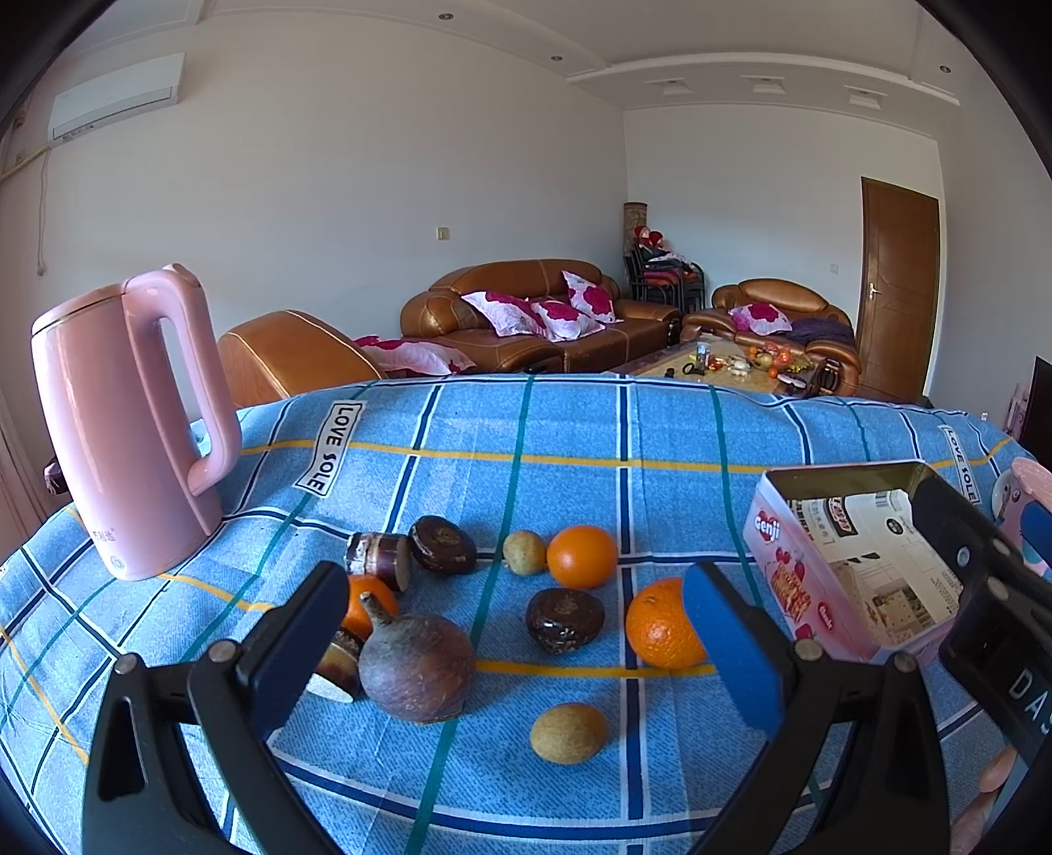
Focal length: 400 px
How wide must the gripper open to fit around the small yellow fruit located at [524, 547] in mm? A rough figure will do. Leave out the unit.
24
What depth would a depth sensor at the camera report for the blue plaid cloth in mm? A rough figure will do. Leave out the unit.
279
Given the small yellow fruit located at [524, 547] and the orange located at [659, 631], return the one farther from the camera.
small yellow fruit
